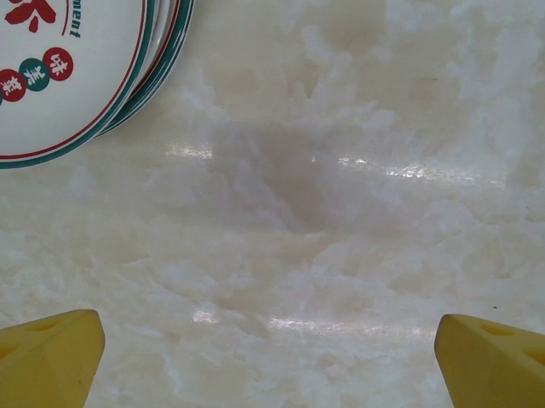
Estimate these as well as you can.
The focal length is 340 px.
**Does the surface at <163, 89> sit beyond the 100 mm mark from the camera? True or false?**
true

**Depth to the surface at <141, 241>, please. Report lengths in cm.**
approximately 23.9 cm

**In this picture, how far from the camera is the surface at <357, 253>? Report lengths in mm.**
approximately 236 mm

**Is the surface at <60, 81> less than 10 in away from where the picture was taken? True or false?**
true

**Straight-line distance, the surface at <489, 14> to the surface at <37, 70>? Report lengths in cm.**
approximately 25.5 cm

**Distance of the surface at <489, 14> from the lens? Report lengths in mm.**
approximately 193 mm

